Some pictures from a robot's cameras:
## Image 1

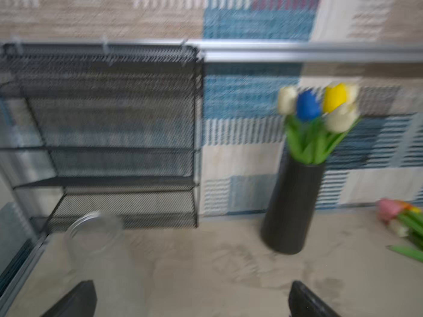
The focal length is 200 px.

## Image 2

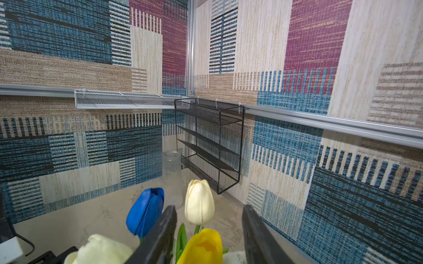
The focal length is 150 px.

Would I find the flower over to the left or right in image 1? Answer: Right
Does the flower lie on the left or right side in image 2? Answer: Left
